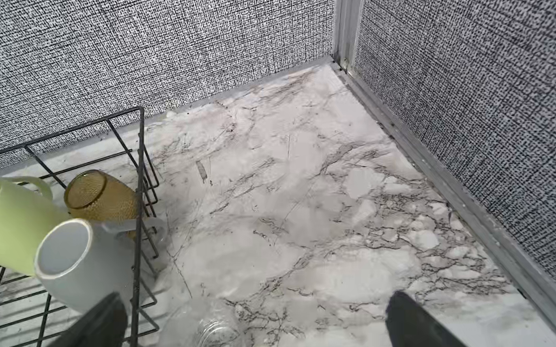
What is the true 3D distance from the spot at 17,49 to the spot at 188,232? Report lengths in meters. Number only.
0.389
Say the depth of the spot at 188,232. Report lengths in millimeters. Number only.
361
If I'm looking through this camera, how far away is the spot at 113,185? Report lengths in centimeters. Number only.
29.9
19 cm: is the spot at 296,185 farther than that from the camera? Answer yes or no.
yes
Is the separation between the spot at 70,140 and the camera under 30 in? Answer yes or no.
yes
